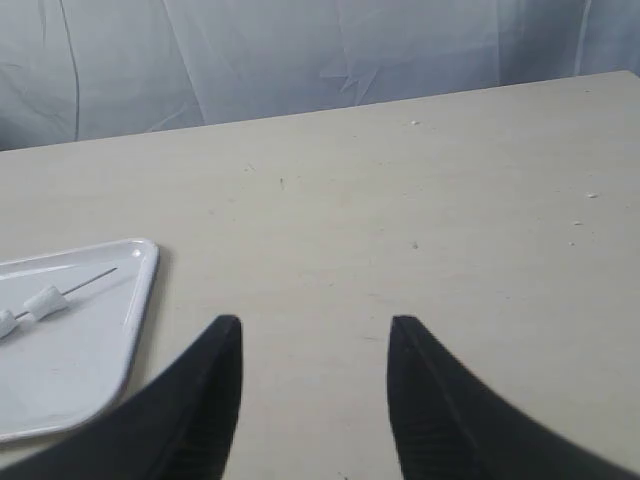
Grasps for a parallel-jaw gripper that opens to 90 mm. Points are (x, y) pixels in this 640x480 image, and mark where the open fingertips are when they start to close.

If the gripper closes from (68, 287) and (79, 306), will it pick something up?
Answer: No

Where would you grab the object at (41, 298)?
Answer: [[13, 322], [85, 294]]

